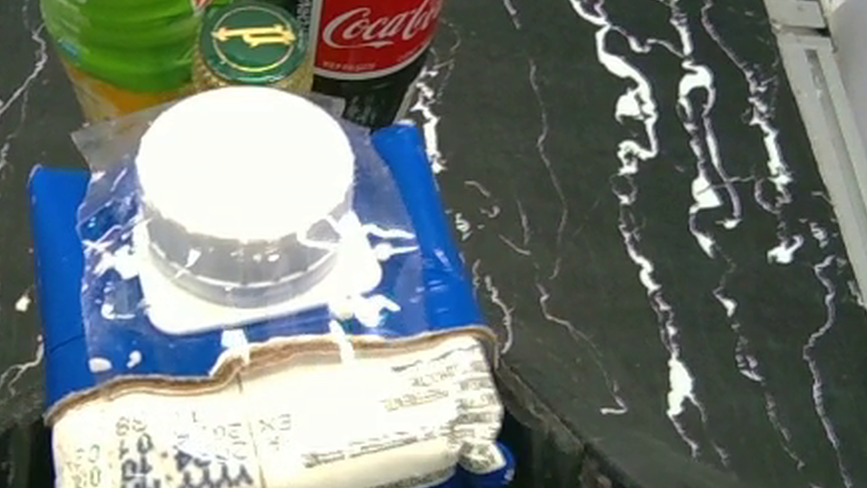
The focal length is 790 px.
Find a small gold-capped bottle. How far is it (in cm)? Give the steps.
Location: (254, 42)
Endpoints: (198, 46), (306, 48)
Size in the image = sqrt((306 - 198)^2 + (48 - 46)^2) = 108 px
Real size ≈ 2.5 cm
Distance from the camera = focal length * real size / size in the image = 790 * 2.5 / 108 = 18.3 cm
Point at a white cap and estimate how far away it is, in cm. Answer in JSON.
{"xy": [246, 182], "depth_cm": 10.2}
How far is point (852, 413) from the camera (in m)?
0.364
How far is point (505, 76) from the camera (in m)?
0.423
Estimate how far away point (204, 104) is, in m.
0.109
